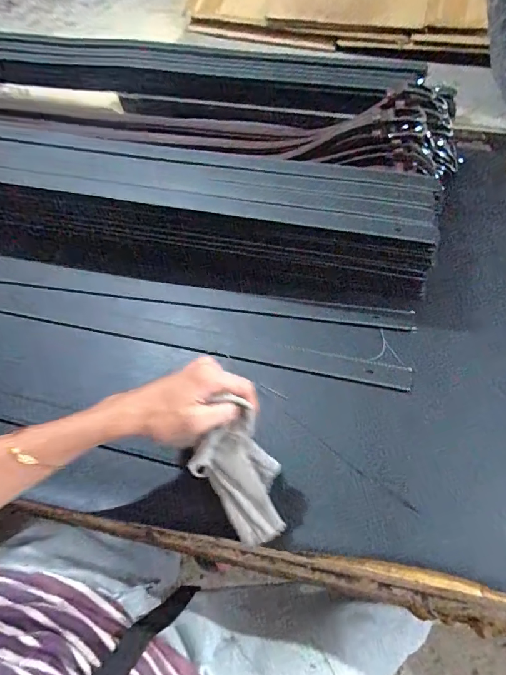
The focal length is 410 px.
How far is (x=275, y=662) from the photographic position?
1.459ft

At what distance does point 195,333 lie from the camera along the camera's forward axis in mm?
563

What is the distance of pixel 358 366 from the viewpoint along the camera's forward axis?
49.9 cm

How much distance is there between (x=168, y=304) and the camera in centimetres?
60.0

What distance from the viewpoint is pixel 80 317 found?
1.983 feet

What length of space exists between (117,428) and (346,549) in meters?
0.235

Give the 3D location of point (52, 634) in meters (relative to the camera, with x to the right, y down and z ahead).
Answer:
(-0.177, 0.271, 0.405)

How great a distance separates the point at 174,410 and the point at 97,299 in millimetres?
315

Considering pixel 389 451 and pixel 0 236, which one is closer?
pixel 389 451

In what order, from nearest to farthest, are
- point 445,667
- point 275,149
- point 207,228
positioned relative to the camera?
point 207,228 → point 275,149 → point 445,667

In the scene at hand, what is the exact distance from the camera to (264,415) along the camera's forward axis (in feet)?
1.551

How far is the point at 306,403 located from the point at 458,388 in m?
0.181

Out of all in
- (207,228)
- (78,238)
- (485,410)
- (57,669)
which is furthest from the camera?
(78,238)

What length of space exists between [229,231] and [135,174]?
17.8cm

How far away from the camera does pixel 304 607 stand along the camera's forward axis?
20.87 inches

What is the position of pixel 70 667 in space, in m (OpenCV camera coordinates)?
(-0.152, 0.284, 0.380)

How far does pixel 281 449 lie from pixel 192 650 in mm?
219

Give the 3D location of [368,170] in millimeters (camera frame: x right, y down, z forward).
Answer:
(173, -246, 596)

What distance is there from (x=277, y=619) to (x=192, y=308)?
16.48 inches

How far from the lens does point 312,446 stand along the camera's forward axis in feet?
1.459

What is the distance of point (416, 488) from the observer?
1.326 feet

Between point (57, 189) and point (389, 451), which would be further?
point (57, 189)

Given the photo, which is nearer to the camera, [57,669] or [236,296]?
[57,669]
